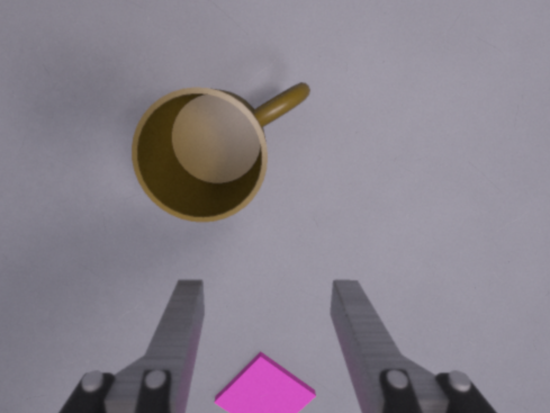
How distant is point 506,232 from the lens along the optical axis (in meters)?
0.303

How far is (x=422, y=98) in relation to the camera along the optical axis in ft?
0.869

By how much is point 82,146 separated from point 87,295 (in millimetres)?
133

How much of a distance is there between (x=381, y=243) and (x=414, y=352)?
0.116 m

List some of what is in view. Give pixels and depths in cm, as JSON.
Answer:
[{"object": "mug", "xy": [206, 150], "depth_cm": 26.4}, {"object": "tile", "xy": [264, 395], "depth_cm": 33.6}]

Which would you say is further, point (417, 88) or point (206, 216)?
point (417, 88)

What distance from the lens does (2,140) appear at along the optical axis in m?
0.258

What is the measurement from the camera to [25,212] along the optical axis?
0.907 feet

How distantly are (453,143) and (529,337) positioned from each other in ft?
0.653

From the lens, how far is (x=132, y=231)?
0.940 feet

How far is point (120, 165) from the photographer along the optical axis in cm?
26.9

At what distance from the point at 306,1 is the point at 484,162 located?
18.4 centimetres

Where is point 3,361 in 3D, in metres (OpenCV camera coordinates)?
(-0.256, 0.146, 0.321)

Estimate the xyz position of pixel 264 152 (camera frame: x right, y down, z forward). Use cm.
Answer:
(-0.6, -3.0, 18.7)

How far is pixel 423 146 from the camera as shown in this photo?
0.276 meters

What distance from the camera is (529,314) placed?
329 millimetres
